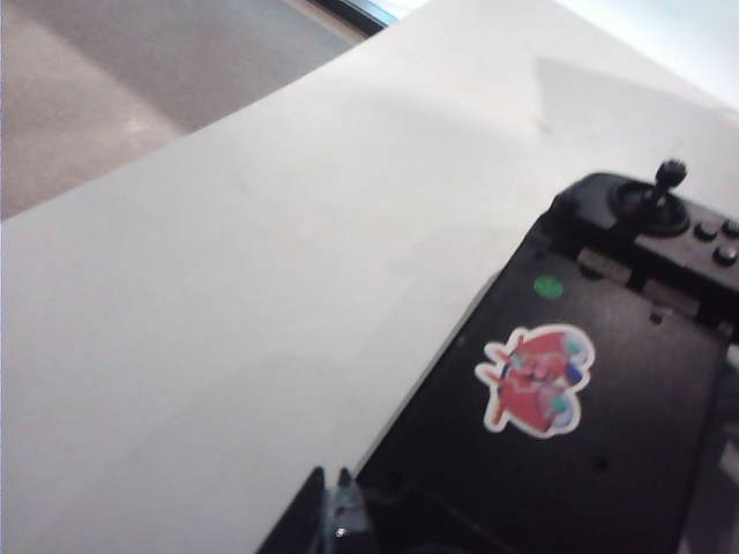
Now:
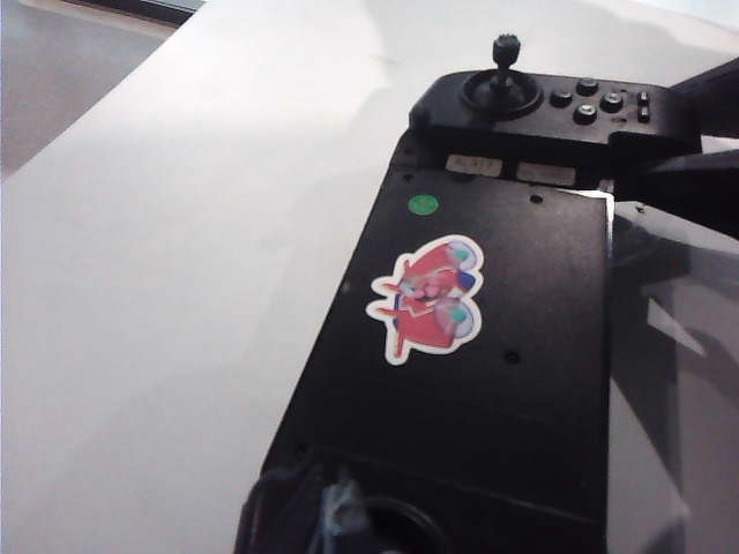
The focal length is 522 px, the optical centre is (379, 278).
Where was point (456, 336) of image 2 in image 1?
[553, 424]
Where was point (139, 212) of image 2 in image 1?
[295, 201]
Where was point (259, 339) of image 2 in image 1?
[368, 352]
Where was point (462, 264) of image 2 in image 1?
[573, 358]
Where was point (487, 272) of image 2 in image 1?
[595, 374]
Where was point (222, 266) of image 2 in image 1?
[352, 273]
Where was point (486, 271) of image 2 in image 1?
[594, 373]
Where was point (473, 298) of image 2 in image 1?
[577, 394]
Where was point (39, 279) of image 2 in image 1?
[201, 234]
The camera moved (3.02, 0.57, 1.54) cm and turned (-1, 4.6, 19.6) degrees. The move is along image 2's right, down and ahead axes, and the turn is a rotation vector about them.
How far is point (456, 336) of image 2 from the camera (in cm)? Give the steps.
Match in image 1: (553, 424)
Lens distortion: small
Without the rotation = (553, 424) rotated by (1, -4.6, -19.6) degrees = (544, 353)
Disparity in x = 544 − 456 = 88 px
Pixels from centre = 544 − 379 = 165 px
Depth = (focal length × move right − pixels from centre × move ahead) ÷ disparity = (522 × 3.02 − 165 × 1.54) ÷ 88 = (1576.44 − 254.1) ÷ 88 = 1322.34 ÷ 88 = 15.0 cm
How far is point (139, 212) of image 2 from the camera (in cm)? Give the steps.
Match in image 1: (295, 201)
Lens distortion: small
Without the rotation = (295, 201) rotated by (1, -4.6, -19.6) degrees = (229, 231)
Disparity in x = 229 − 139 = 90 px
Pixels from centre = 229 − 379 = -150 px
Depth = (focal length × move right − pixels from centre × move ahead) ÷ disparity = (522 × 3.02 − (-150) × 1.54) ÷ 90 = (1576.44 − (-231)) ÷ 90 = 1807.44 ÷ 90 = 20.1 cm
